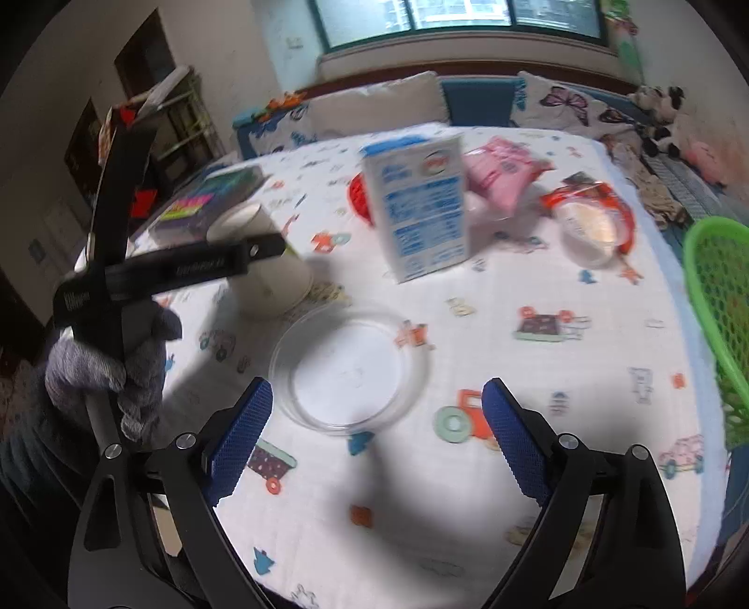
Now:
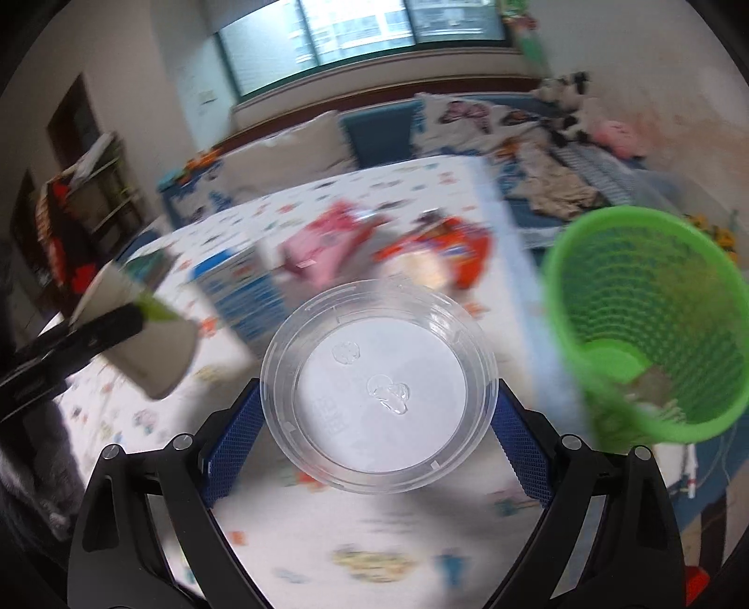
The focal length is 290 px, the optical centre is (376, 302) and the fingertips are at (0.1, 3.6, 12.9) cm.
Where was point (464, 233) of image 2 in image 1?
[618, 202]
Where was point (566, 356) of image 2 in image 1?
[705, 334]
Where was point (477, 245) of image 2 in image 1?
[626, 216]
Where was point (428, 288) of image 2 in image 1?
[602, 242]
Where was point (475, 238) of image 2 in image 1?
[624, 209]
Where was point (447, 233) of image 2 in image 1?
[601, 197]
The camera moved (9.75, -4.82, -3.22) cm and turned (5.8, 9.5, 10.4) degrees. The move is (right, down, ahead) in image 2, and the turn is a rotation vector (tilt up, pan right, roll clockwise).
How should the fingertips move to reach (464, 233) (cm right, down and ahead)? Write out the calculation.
Same point in image 1: (618, 202)
Lens distortion: too large to triangulate
Depth ≈ 28.6 cm
Right of the camera ≈ 9.2 cm
Down from the camera ≈ -7.1 cm
Offset = (right, down, depth) − fingertips = (9.2, -7.1, 28.6) − (0.1, 3.6, 12.9) = (9.1, -10.7, 15.7) cm
If I closed now, would that point be between the fingertips? no
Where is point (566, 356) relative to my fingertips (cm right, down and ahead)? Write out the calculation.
Same point in image 1: (705, 334)
Lens distortion: too large to triangulate
Depth ≈ 17.5 cm
Right of the camera ≈ 13.8 cm
Down from the camera ≈ 4.0 cm
Offset = (right, down, depth) − fingertips = (13.8, 4.0, 17.5) − (0.1, 3.6, 12.9) = (13.7, 0.4, 4.6) cm
If I closed now, would that point be between the fingertips? no
